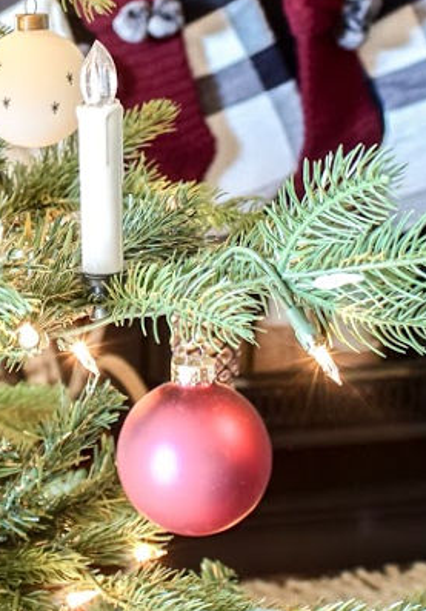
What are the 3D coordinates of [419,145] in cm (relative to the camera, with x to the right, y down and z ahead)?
(32, -25, 229)

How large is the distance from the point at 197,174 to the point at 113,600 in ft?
4.39

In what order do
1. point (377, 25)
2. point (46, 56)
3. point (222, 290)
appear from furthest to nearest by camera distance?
point (377, 25) → point (46, 56) → point (222, 290)

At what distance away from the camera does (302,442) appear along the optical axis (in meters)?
2.48

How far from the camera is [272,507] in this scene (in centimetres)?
248

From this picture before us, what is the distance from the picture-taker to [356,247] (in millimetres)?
689

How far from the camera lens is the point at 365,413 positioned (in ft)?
8.30

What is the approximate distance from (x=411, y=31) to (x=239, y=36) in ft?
0.90

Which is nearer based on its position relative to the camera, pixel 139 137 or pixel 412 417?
pixel 139 137

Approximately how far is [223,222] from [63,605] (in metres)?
0.27

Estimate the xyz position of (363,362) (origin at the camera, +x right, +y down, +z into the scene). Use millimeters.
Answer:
(255, 95, 2538)

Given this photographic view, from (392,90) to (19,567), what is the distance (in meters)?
1.55

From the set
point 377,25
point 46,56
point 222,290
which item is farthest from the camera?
point 377,25

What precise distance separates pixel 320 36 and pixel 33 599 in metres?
1.45

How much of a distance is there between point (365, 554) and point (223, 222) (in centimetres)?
176

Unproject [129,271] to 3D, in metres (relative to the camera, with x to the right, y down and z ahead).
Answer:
(-0.04, -0.02, 0.72)

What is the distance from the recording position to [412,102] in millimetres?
2297

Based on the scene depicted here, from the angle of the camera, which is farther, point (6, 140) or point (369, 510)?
point (369, 510)

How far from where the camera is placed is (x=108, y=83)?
0.71 m

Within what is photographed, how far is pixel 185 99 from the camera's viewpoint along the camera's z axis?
7.22 ft

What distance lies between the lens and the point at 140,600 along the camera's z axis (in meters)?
0.93

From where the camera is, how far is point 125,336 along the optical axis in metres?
2.28

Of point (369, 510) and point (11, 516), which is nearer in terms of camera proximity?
point (11, 516)
